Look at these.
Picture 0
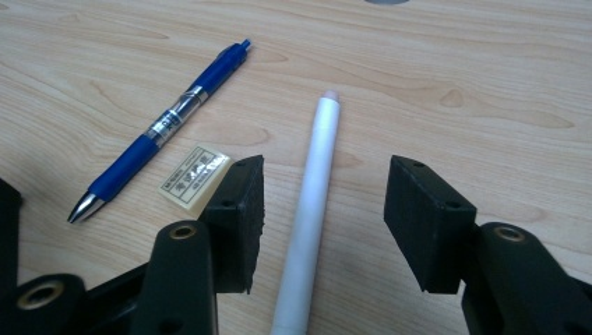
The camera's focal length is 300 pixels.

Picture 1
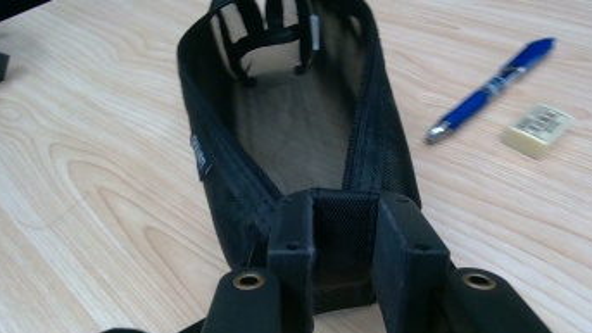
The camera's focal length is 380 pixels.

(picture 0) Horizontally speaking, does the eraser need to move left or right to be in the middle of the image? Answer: right
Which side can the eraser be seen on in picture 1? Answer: right
